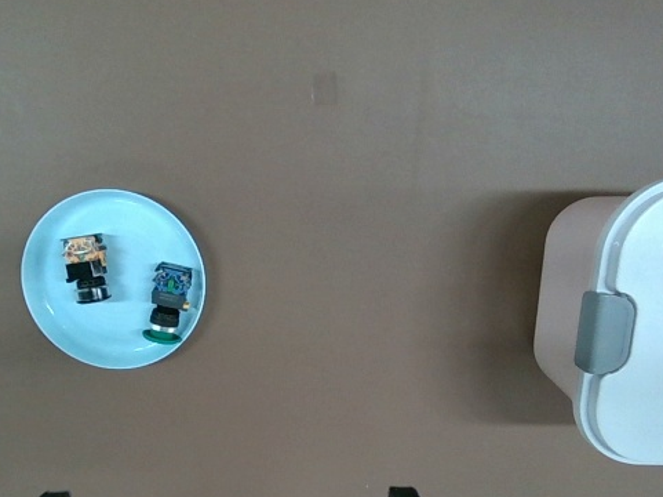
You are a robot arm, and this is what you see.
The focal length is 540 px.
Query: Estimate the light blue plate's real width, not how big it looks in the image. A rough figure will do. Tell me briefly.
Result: I'd put it at 18cm.
